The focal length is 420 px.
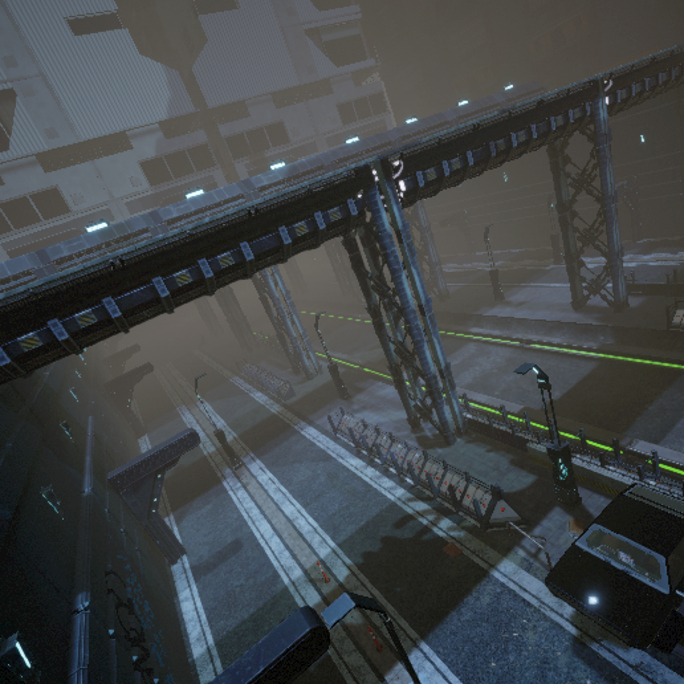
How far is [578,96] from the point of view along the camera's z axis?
19359 millimetres

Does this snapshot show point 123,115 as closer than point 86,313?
No

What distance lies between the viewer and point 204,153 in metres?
50.4

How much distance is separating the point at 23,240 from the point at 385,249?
4292cm

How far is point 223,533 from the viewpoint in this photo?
18.9 metres

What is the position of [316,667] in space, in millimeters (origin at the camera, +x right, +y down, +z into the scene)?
(-724, 9383, 11644)

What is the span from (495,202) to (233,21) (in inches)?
1387

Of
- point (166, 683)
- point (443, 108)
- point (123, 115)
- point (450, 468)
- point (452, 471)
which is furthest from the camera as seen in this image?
point (443, 108)

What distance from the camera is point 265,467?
22.8m

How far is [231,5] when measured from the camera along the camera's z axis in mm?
50247

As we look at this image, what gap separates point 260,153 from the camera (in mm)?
53096

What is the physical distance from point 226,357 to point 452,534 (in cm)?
3681

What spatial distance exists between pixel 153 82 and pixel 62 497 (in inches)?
1911

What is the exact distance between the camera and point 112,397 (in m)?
32.6

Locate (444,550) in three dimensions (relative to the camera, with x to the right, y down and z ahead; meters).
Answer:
(3.46, 7.01, 13.57)

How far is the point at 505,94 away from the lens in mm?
37146

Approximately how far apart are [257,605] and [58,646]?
8.35m

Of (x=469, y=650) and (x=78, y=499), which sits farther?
(x=78, y=499)

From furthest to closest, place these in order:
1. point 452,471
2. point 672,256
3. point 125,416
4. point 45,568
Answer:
1. point 125,416
2. point 672,256
3. point 452,471
4. point 45,568

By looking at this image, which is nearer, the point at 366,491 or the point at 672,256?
the point at 366,491

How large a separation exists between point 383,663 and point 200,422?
24274 millimetres

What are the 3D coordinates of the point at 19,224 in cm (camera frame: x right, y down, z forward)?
(-3072, -1101, 4327)

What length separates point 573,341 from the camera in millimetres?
23584
